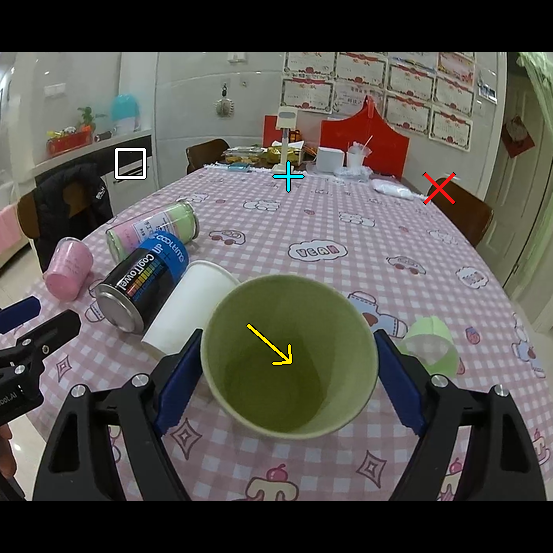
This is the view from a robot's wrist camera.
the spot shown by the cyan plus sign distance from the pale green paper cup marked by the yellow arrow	27.0 in.
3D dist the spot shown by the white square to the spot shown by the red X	65.3 in.
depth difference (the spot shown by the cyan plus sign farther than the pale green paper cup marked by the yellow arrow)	22.5 in.
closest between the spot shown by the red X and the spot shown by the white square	The spot shown by the red X.
